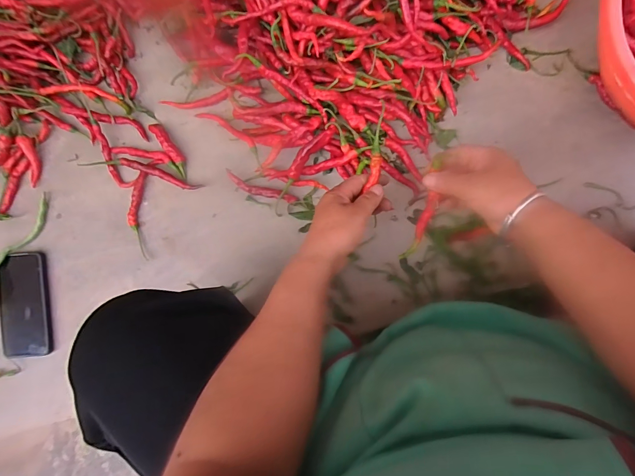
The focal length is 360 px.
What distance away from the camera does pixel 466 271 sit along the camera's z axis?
1.638ft

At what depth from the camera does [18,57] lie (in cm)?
57.3

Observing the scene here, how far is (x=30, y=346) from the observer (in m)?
0.58

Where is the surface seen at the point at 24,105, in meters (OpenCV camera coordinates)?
(-0.427, -0.193, 0.574)

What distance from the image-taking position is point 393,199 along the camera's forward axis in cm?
51.9

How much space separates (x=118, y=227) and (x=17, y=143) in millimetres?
185

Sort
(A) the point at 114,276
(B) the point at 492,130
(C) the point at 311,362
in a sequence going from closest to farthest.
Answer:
1. (C) the point at 311,362
2. (B) the point at 492,130
3. (A) the point at 114,276

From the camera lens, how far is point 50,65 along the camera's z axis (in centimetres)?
58.6

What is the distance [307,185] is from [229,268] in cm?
17.3

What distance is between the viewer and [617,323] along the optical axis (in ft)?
0.78

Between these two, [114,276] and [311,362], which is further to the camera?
[114,276]

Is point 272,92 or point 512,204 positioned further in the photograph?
point 272,92

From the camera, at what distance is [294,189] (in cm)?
52.8

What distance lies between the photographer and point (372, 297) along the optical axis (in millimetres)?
508

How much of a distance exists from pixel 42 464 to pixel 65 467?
6.1cm

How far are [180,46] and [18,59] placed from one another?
0.756ft

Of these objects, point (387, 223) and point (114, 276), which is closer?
point (387, 223)

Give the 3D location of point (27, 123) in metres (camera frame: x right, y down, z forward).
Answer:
(-0.434, -0.170, 0.588)

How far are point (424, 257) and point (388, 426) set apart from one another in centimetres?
29.0

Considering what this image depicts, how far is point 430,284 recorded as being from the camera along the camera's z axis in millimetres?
507

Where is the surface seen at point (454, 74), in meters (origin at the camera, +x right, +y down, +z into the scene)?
(0.192, -0.226, 0.494)

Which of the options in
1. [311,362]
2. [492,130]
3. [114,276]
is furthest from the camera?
[114,276]

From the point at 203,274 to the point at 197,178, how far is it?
145 millimetres
